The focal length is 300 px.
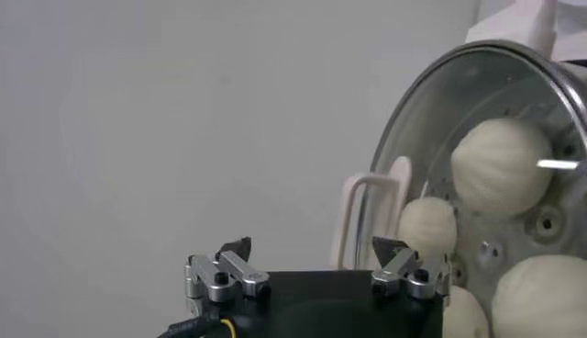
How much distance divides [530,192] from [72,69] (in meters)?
0.660

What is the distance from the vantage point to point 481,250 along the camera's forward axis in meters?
0.261

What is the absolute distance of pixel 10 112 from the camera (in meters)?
0.516

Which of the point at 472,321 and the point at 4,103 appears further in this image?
the point at 4,103

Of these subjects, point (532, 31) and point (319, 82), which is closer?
point (532, 31)

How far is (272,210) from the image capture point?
580 millimetres

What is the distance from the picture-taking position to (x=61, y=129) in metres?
0.525

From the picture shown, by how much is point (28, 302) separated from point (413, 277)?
2.291ft

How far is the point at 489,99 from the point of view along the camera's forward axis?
26.1 centimetres

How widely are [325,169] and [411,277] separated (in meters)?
0.430

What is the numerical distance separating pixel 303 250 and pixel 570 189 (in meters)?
0.455

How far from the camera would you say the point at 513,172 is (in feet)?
0.664

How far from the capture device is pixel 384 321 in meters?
0.131

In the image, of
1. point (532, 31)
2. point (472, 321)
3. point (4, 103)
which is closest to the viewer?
point (532, 31)

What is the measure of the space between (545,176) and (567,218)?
29mm

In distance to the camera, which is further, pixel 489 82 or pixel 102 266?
pixel 102 266

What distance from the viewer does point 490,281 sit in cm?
24.5

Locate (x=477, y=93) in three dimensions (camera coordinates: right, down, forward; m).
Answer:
(0.159, -0.069, 0.263)

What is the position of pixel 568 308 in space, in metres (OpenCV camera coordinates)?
(0.136, 0.068, 0.149)

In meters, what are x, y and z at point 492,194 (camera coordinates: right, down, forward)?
(0.139, 0.016, 0.211)

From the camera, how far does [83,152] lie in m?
0.532

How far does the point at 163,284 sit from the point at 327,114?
1.460 ft

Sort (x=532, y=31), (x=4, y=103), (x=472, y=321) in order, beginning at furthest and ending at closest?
(x=4, y=103)
(x=472, y=321)
(x=532, y=31)
